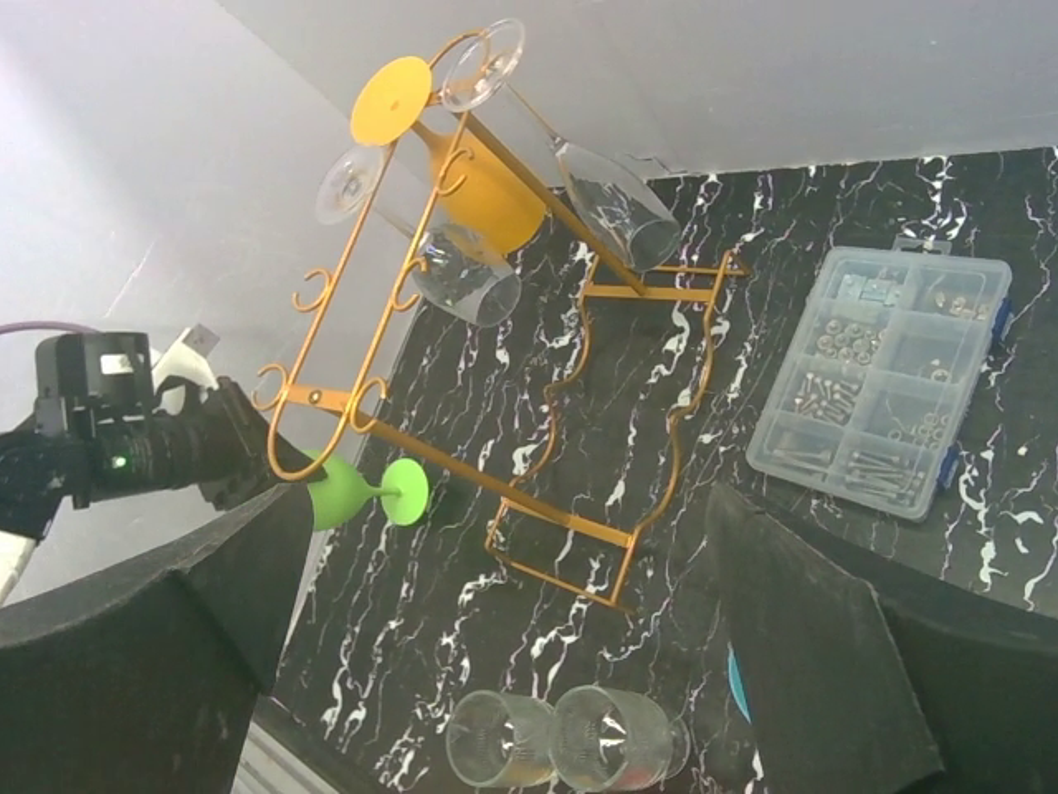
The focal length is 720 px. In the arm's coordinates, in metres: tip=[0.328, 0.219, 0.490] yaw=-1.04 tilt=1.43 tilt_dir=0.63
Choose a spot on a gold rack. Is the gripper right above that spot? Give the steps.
Gold rack: at (338, 401)
Going straight down, the gripper lands at: (908, 708)
Error right in the picture ≈ -0.215 m
Error up in the picture ≈ 0.161 m
Picture right, in the arm's axes = (cos(yaw), sin(yaw)) = (cos(-1.04), sin(-1.04)) = (0.506, -0.862)
Picture up, in the arm's axes = (-sin(yaw), cos(yaw)) = (0.862, 0.506)
Move = error right × picture right + error up × picture up = -0.215 × (0.506, -0.862) + 0.161 × (0.862, 0.506) = (0.030, 0.267) m
Goal = tip + move = (0.328, 0.219) + (0.030, 0.267) = (0.358, 0.486) m
Distance to move = √(0.030² + 0.267²) = 0.269 m
Lined up (within 0.02 m)? 0.269 ≥ 0.02, so no
